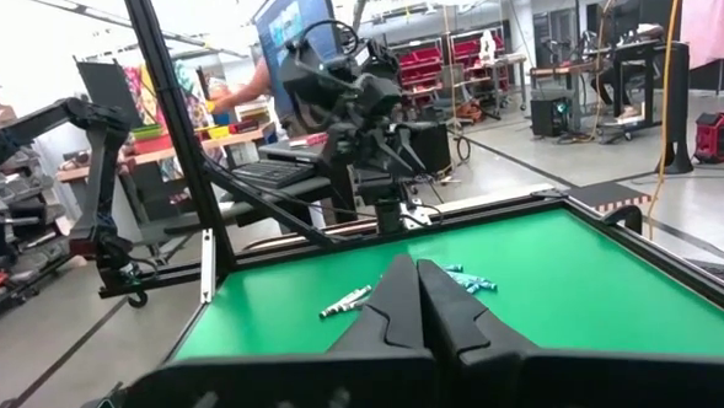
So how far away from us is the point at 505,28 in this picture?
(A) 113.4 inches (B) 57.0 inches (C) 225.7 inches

C

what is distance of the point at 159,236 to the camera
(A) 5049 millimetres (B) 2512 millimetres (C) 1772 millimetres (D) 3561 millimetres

D

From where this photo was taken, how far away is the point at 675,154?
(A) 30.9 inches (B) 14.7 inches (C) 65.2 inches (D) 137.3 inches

D

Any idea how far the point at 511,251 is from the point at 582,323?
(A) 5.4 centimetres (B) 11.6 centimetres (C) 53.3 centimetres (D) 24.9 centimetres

D

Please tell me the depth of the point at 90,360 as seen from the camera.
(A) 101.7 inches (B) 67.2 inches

A

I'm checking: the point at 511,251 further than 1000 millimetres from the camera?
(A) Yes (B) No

B

